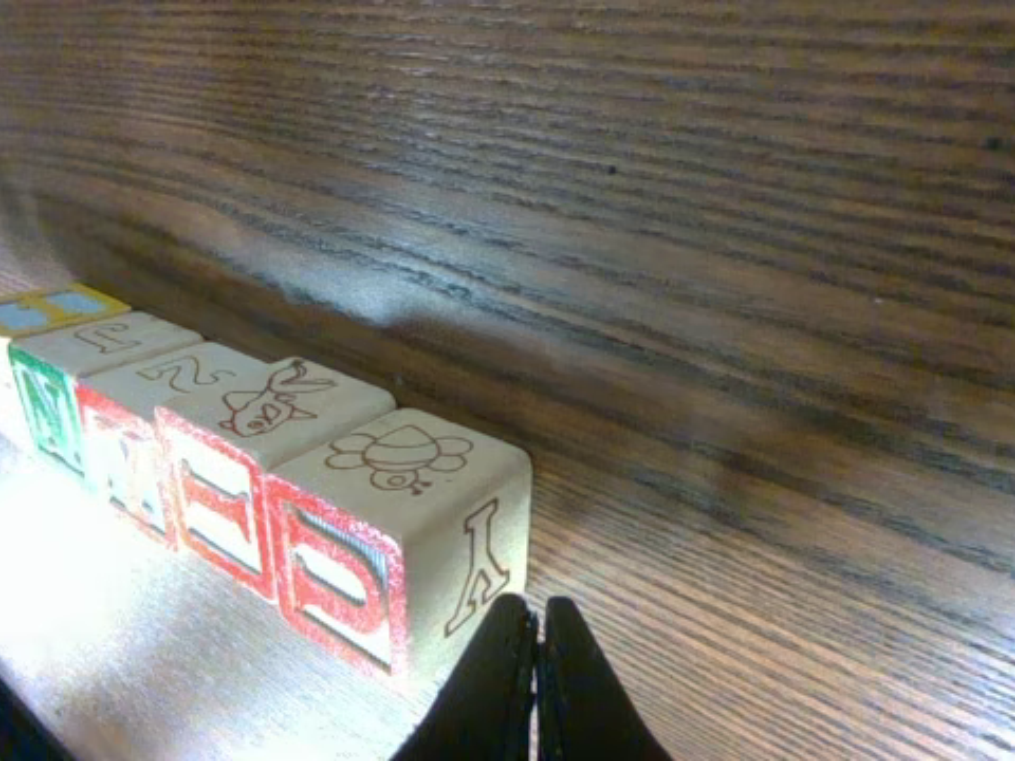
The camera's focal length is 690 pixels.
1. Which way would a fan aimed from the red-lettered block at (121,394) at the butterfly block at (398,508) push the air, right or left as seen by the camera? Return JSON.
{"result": "right"}
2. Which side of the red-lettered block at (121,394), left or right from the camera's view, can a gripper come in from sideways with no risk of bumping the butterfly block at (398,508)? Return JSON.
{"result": "left"}
